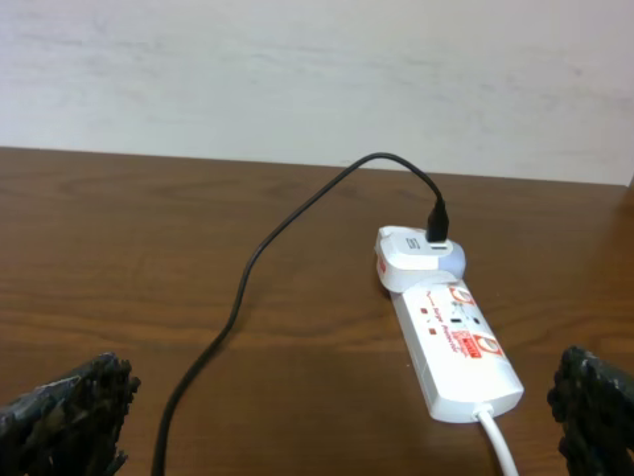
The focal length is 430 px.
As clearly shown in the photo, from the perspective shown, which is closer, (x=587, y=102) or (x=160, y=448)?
(x=160, y=448)

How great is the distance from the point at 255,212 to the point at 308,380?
9.43 inches

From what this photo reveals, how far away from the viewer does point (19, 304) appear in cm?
33.9

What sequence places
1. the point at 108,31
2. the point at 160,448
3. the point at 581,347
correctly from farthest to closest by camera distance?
the point at 108,31 > the point at 581,347 > the point at 160,448

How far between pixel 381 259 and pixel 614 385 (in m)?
0.28

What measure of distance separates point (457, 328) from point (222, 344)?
17.3 cm

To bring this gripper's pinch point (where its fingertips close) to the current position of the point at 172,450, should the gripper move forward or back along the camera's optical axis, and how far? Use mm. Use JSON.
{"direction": "forward", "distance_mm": 152}

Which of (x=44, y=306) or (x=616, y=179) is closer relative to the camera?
(x=44, y=306)

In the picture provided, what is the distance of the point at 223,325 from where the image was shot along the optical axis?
0.34 meters

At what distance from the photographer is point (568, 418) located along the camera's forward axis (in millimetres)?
84

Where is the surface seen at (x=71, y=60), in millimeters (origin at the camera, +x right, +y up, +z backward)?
(-299, 218, -531)

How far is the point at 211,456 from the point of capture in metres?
0.25

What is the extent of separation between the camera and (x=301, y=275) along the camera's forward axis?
1.303 ft

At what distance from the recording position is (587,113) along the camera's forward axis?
1.976ft

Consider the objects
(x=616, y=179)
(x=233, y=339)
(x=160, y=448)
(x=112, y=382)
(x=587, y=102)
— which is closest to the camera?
(x=112, y=382)

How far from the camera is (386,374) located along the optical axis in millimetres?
305

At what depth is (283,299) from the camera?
1.202ft

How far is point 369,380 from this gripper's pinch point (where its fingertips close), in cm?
21.8

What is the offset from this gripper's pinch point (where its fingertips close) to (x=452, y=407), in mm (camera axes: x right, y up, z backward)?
(83, -73, -174)

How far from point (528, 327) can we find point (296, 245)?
0.746ft

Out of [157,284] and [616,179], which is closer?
[157,284]

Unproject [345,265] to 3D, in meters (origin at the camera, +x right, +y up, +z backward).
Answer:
(0.028, -0.026, -0.417)

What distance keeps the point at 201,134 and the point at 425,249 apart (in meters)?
0.38

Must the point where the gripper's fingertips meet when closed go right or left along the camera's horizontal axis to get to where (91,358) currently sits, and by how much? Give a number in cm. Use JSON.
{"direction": "left", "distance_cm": 15.8}

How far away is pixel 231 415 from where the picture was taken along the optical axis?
0.883 ft

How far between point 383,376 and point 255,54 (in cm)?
42.3

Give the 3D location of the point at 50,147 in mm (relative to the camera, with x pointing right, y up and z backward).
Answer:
(-357, 122, -584)
